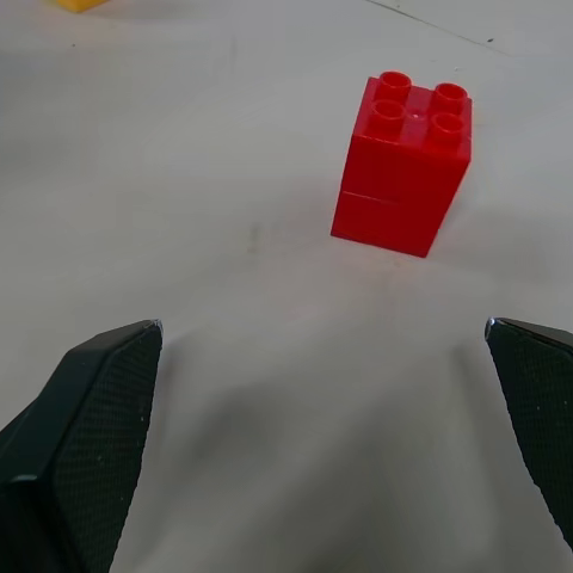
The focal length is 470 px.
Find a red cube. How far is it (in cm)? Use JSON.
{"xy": [408, 160], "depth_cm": 12.2}
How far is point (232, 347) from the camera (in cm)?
12.1
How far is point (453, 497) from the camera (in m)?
0.100
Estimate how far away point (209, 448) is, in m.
0.104
